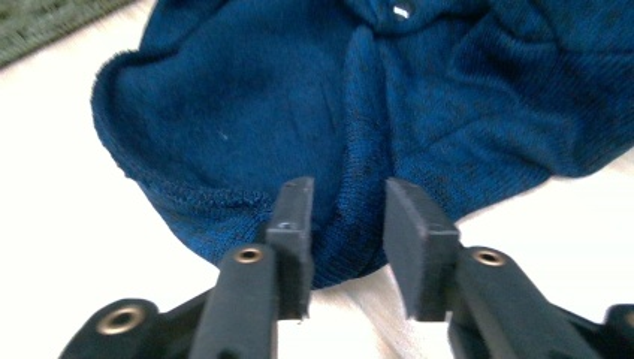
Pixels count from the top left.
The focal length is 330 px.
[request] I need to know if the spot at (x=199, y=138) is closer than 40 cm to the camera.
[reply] Yes
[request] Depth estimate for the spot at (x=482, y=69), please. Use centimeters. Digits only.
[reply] 14.7
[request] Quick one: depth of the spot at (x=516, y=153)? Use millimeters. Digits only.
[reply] 116
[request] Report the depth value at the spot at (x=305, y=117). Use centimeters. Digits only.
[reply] 16.1
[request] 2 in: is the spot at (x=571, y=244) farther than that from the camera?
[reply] Yes
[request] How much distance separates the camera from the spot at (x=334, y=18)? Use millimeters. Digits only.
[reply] 183
